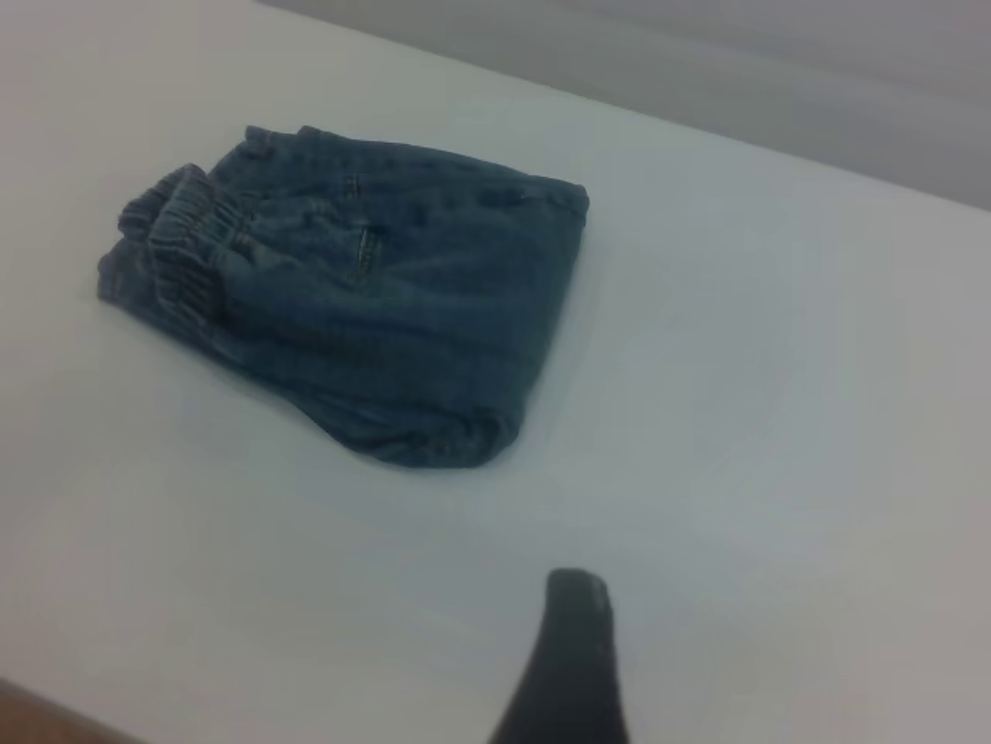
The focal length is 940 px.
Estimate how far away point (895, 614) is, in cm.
50.3
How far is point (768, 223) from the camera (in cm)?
70.0
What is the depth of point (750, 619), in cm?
49.7
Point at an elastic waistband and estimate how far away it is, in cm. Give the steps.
Pixel: (183, 217)
Opposite edges: (153, 268), (242, 220)
Size in pixels = sqrt((242 - 153)**2 + (268 - 220)**2) = 101 px
Physical size ~ 6.7 cm
Depth = focal length * physical size / size in pixels = 940 * 6.7 / 101 = 62.4 cm
